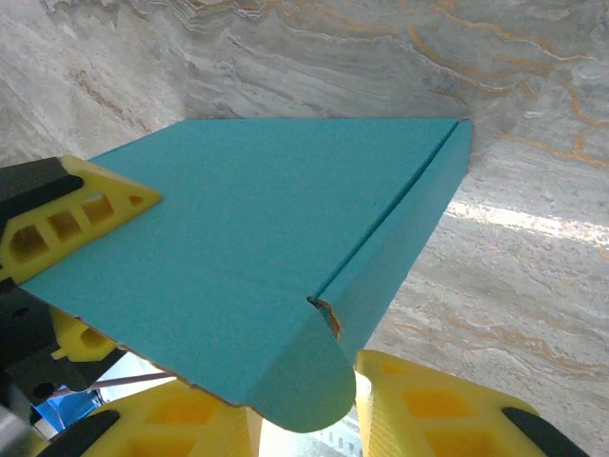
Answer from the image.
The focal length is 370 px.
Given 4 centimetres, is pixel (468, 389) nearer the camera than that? No
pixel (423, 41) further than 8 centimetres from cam Yes
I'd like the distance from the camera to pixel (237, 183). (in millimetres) 153 millimetres.
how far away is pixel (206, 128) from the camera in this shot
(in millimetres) I'd say 237 millimetres.
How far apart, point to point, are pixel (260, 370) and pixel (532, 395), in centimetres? Approximately 21.5 centimetres.
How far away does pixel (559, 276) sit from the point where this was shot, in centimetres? It's roughly 17.8 centimetres from the lens.
